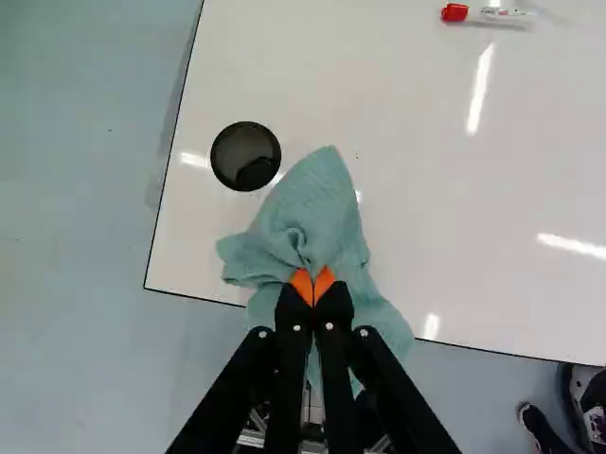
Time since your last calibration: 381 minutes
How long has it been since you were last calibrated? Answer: It has been 381 minutes since my last calibration.
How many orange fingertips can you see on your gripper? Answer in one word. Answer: Two
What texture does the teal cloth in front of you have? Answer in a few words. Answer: Soft, finely textured weave
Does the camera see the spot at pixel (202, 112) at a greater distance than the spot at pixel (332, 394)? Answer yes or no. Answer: yes
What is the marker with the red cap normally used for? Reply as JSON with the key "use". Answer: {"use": "writing or drawing"}
